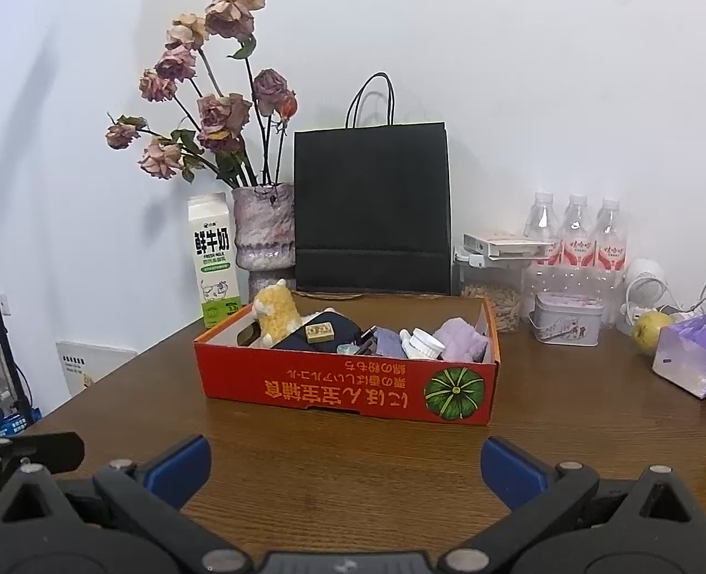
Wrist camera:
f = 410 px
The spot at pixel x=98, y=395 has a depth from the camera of 46.6 centimeters.
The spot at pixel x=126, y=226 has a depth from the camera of 92.1 centimeters.
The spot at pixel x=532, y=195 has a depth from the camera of 66.2 centimeters.
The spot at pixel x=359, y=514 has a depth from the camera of 27.5 centimeters.
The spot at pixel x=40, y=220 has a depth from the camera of 102.0 centimeters.
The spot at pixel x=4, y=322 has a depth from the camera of 122.5 centimeters.
